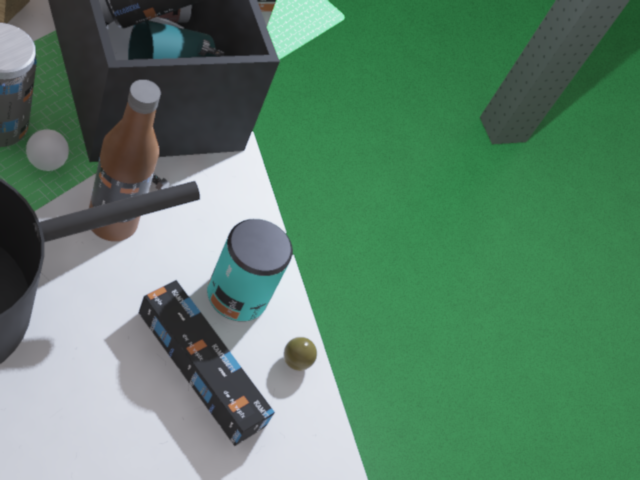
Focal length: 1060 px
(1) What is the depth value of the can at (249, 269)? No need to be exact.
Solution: roughly 1125 millimetres
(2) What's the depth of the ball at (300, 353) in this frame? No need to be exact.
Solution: roughly 1172 millimetres
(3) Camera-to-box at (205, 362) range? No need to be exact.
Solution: roughly 1127 millimetres
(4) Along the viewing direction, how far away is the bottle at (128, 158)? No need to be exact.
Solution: roughly 1103 millimetres
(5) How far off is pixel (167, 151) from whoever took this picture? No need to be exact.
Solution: roughly 1302 millimetres
